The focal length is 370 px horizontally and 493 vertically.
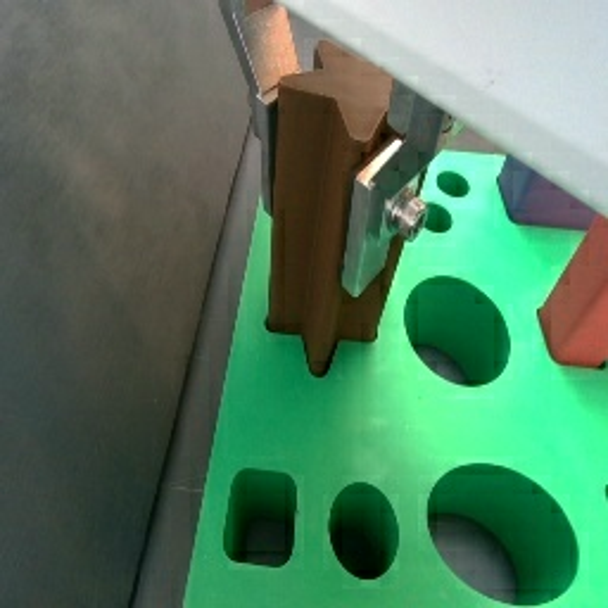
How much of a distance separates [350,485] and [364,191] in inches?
3.53

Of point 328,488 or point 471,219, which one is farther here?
point 471,219

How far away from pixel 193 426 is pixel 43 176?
0.125 metres

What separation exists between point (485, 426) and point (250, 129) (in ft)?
0.949

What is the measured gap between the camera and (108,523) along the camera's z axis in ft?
0.551

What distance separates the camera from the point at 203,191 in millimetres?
279

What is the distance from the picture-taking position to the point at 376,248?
0.412ft

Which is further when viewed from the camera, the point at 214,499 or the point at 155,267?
the point at 155,267

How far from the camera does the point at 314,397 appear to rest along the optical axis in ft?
0.552

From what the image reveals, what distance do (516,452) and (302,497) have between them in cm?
9.2

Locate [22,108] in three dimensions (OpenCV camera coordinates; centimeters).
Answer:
(-14.0, -7.6, 18.8)

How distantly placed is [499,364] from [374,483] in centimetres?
9.1

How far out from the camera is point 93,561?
160 millimetres

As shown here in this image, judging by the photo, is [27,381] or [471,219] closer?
[27,381]

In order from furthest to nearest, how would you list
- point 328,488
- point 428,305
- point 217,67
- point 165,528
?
point 217,67 > point 428,305 > point 165,528 > point 328,488

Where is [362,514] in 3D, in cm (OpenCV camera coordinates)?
(2.9, 6.9, 16.4)

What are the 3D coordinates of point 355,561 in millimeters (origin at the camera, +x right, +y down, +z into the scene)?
(28, 93, 179)

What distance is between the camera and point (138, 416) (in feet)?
0.635

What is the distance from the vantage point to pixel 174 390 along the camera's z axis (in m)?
0.215

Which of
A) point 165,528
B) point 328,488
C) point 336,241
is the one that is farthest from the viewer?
point 165,528

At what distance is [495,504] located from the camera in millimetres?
168

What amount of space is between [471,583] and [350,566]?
0.056 metres

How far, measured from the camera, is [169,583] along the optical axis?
17.4 centimetres
